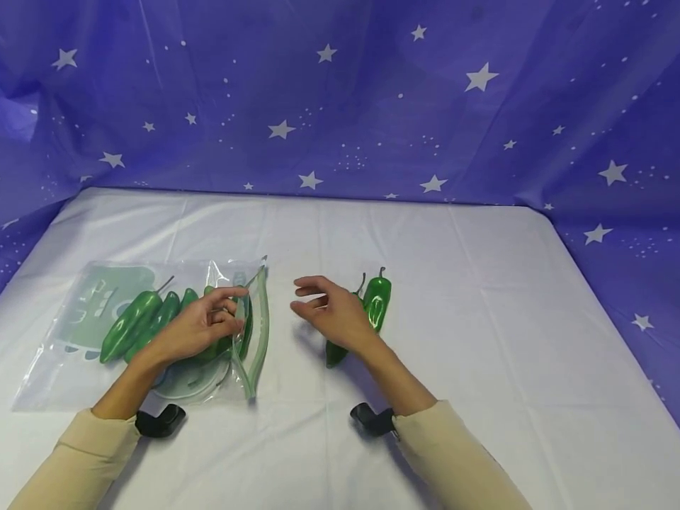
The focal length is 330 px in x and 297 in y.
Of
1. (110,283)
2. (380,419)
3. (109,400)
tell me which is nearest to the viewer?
(109,400)

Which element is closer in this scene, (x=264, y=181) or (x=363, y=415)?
(x=363, y=415)

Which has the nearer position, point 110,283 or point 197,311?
point 197,311

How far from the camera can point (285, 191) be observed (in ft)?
2.233

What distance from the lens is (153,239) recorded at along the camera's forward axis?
1.918ft

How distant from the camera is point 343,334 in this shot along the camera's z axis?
0.377 meters

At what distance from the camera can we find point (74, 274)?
1.681 ft

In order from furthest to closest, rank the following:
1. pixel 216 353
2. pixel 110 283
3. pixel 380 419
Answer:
pixel 110 283
pixel 216 353
pixel 380 419

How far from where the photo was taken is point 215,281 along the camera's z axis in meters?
0.534

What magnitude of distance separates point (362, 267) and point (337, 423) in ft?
0.929

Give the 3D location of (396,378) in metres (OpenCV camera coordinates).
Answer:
(0.059, 0.145, 0.359)

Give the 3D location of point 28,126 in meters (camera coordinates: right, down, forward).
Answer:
(-0.430, -0.198, 0.415)

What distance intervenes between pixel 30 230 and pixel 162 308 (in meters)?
0.320

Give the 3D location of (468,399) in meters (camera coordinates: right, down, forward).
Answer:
(0.173, 0.219, 0.476)

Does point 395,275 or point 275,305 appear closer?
point 275,305

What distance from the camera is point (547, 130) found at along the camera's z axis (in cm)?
62.4

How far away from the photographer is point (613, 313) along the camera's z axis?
0.617 m

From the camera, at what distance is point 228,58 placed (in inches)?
17.11

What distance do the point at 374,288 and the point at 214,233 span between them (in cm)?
31.8

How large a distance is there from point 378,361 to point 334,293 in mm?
103

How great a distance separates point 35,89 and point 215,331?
488 millimetres

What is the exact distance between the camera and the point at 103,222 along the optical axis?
59.5 centimetres

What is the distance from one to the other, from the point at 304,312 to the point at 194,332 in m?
0.134
